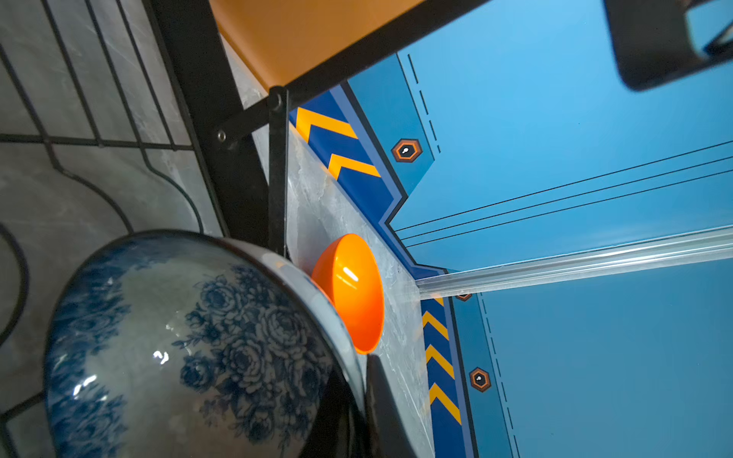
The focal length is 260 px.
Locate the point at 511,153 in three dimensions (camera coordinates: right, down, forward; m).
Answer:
(0.236, -0.099, 0.394)

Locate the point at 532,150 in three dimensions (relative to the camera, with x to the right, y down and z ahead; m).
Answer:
(0.264, -0.101, 0.387)

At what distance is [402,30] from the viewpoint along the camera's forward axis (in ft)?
0.377

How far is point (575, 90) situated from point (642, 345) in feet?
1.692

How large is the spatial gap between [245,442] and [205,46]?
0.202 metres

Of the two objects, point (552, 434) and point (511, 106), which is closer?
point (511, 106)

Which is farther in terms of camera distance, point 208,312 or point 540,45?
point 540,45

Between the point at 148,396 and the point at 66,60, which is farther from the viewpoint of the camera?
the point at 66,60

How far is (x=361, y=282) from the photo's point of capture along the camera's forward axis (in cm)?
30.9

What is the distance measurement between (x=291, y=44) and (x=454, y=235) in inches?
18.03

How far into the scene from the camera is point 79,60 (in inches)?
5.50

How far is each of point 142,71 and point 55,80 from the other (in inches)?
1.95

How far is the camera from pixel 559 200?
46.9 centimetres

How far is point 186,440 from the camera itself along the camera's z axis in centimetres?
11.3

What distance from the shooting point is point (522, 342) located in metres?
0.596

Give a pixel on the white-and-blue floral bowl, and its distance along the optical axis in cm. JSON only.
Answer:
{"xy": [190, 341], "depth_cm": 11.9}

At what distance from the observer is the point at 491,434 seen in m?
0.542

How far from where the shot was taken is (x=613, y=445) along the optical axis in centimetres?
46.2
